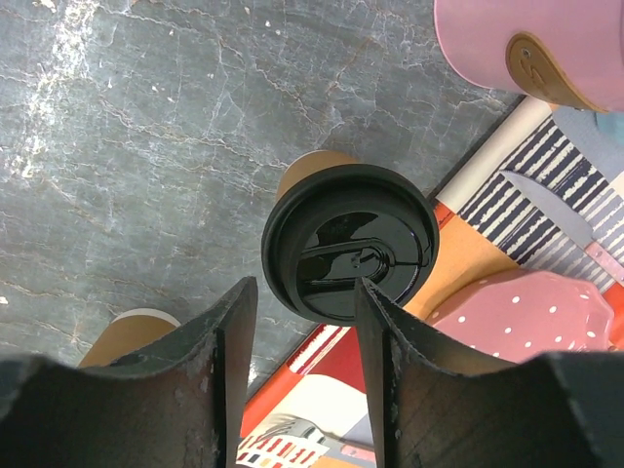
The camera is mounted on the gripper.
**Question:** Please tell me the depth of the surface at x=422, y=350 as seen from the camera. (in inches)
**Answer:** 3.2 in.

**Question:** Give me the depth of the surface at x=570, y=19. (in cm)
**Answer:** 13.8 cm.

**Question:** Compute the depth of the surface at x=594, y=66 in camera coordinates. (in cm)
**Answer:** 13.8 cm.

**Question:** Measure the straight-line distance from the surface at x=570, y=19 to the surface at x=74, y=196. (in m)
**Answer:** 0.280 m.

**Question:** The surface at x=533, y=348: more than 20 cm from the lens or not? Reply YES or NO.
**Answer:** YES.

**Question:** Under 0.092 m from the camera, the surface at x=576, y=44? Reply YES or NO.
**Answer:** NO.

